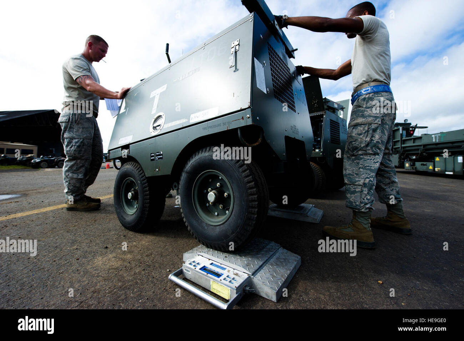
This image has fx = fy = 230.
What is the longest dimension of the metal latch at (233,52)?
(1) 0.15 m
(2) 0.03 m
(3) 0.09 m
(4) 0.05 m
1
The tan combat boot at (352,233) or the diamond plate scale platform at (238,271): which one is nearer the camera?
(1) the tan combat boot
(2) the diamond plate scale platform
2
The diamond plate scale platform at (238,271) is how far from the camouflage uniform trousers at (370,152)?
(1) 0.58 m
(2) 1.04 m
2
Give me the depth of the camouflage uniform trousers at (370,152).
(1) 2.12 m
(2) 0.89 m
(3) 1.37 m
3
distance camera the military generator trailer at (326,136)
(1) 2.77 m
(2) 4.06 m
1
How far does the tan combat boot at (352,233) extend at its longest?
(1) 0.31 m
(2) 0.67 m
1
